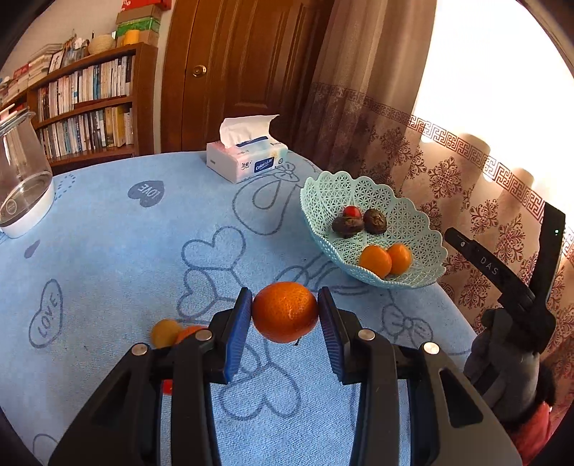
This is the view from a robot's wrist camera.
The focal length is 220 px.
Input: Give a pixel on the blue towelling tablecloth, and its distance along the optical axis in millimetres.
Output: (118, 237), 212 mm
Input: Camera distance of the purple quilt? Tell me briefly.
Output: There isn't a purple quilt in this view.
Input: In this picture, how far from the camera is the spot at pixel (282, 181)? Tell me briefly.
Output: The depth is 376 mm.
Input: Find a yellowish oval fruit. Give the pixel, then the depth in millimetres.
Output: (166, 332), 139 mm
Input: Give a pixel on the pale turquoise lattice-pattern plastic basket, and its distance along the optical axis in millimetres.
Output: (423, 222), 292 mm
